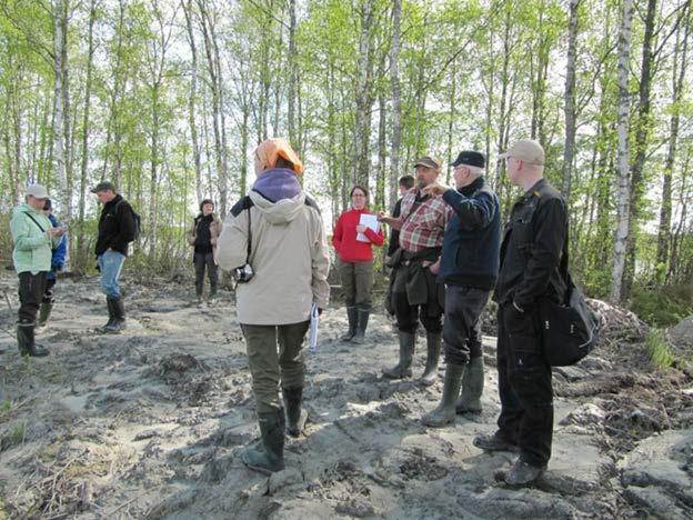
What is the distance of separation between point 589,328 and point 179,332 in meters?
6.33

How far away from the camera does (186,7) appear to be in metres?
16.4

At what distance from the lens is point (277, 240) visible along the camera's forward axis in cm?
307

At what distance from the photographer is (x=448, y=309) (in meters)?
3.76

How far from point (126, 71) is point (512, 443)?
63.0 ft

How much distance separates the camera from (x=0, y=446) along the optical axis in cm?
363

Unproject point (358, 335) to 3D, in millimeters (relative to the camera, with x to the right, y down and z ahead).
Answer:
(170, 1095, 6645)

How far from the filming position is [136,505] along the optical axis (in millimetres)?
2875

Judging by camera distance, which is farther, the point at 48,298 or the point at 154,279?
the point at 154,279

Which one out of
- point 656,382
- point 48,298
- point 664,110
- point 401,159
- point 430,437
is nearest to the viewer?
point 430,437

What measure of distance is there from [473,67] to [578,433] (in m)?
20.1

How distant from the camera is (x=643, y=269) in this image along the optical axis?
44.5 feet

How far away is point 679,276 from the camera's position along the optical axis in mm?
11688

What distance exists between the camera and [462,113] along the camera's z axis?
1878 cm

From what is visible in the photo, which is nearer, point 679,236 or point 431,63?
point 679,236

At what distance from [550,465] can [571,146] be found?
10.1m

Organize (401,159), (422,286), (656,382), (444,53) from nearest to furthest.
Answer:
(422,286), (656,382), (444,53), (401,159)

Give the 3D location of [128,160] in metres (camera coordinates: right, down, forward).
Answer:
(-10.06, -4.58, 20.97)

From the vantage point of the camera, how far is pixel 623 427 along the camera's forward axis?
3.93 m

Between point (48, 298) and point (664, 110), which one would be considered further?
point (664, 110)

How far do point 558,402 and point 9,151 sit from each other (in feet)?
82.8

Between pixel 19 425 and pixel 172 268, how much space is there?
10.6m

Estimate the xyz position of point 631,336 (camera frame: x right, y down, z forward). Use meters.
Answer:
(4.59, 1.22, 7.32)
